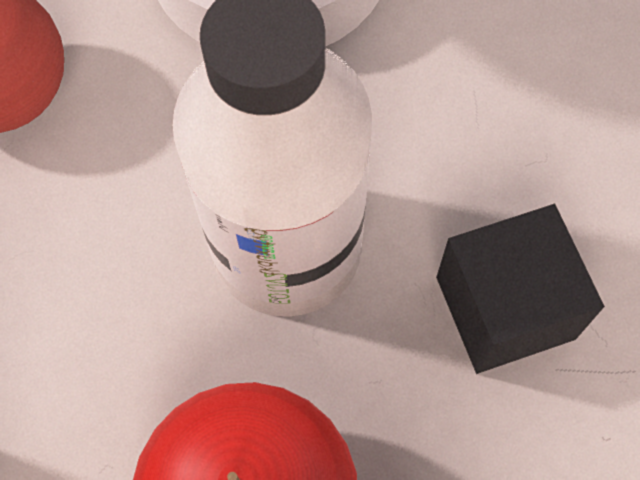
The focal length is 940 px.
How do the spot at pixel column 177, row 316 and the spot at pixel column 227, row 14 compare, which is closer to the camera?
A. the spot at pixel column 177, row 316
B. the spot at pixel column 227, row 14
B. the spot at pixel column 227, row 14

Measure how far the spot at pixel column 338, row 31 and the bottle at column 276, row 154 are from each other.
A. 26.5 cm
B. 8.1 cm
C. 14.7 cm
C. 14.7 cm

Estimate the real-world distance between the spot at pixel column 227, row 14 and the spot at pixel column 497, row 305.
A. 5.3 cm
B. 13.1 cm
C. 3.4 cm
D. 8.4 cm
B. 13.1 cm

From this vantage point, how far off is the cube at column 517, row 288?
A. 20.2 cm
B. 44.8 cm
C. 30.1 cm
C. 30.1 cm

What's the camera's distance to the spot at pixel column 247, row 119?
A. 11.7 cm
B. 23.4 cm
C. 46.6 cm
B. 23.4 cm

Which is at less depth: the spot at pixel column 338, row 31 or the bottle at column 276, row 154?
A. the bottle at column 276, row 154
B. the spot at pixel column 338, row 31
A. the bottle at column 276, row 154

